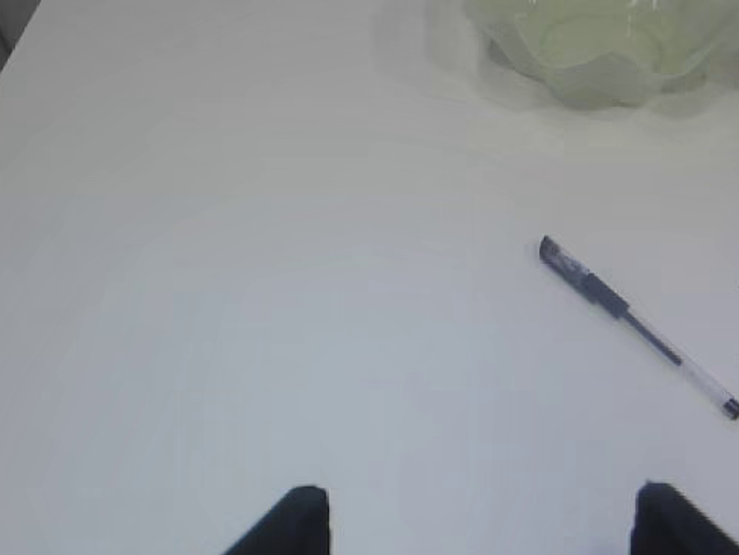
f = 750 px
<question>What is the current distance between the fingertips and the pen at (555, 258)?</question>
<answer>337 mm</answer>
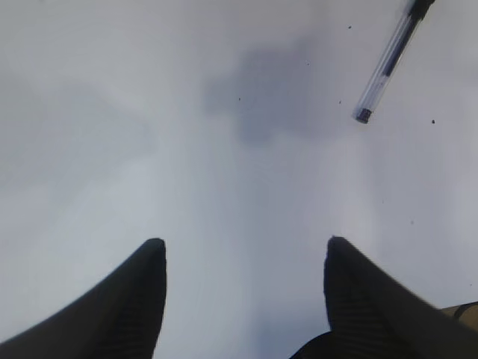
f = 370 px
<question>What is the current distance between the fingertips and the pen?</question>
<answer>232 mm</answer>
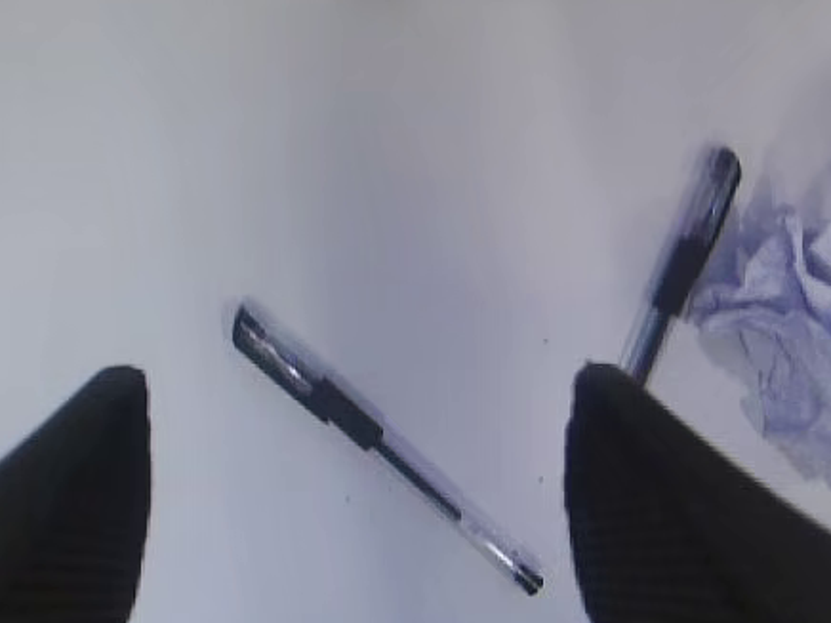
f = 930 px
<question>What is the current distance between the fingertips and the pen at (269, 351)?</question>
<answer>213 mm</answer>
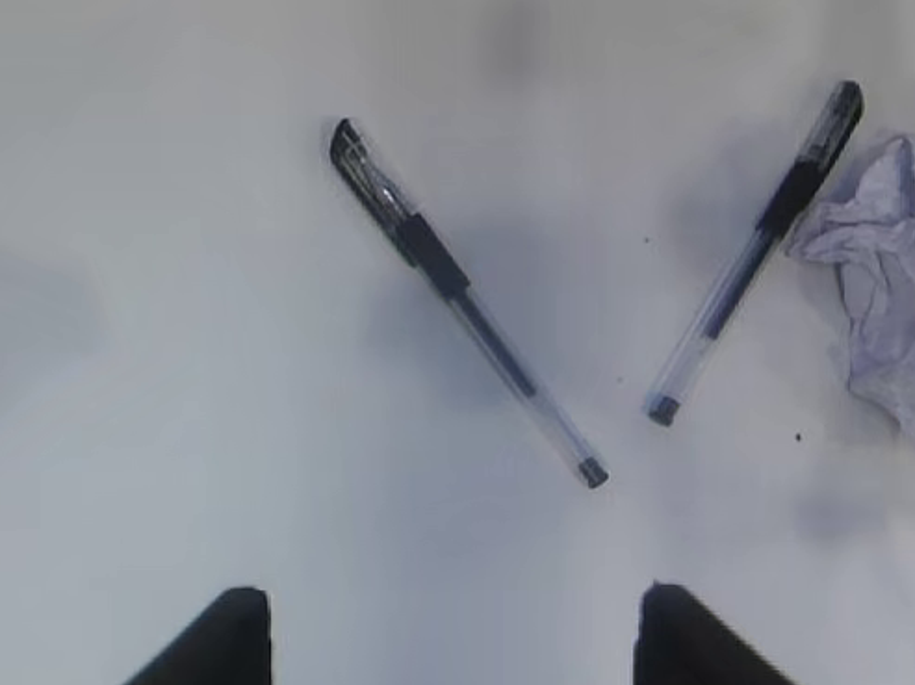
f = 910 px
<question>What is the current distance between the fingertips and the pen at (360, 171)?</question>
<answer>220 mm</answer>
